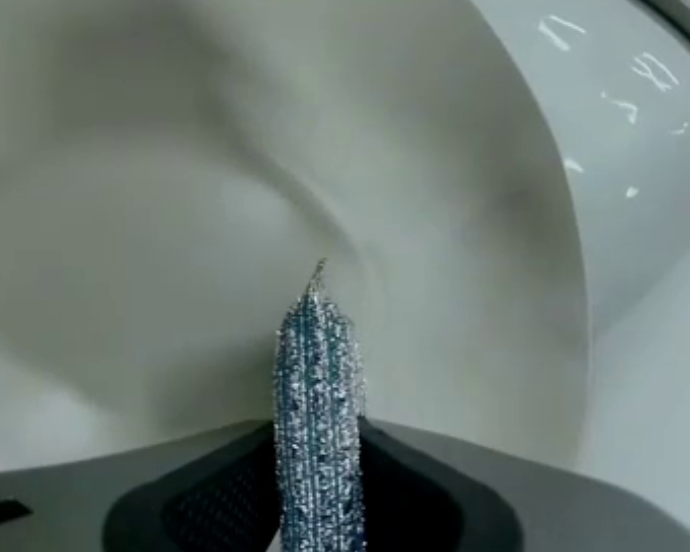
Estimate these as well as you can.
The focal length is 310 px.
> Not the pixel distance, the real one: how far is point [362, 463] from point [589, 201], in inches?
6.4 inches
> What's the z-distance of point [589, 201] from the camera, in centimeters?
13.5 centimeters
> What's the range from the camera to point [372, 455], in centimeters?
8.3 centimeters
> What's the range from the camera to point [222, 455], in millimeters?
72 millimeters
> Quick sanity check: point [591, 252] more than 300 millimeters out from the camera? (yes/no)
no
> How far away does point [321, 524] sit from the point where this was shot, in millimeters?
69 millimeters
